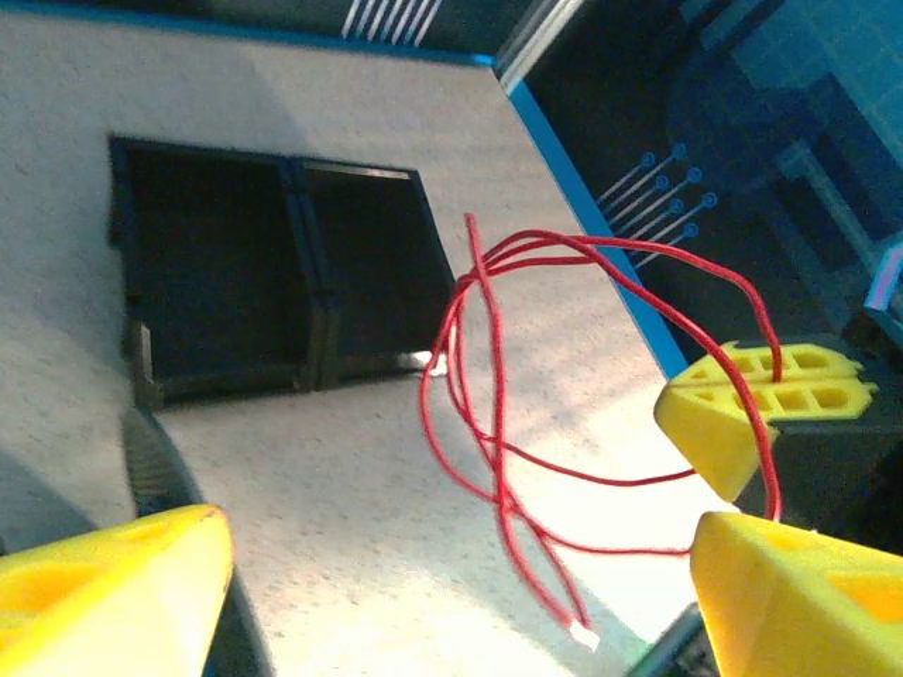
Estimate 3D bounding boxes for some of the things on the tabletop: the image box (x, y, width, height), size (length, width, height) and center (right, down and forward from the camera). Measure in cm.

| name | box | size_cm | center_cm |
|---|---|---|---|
| black plastic tray | [110, 138, 215, 268] | [17.0, 11.8, 7.9] | [-17.2, -4.1, 39.2] |
| black plastic tray | [293, 158, 161, 230] | [17.2, 11.4, 8.0] | [-7.3, -4.9, 46.3] |

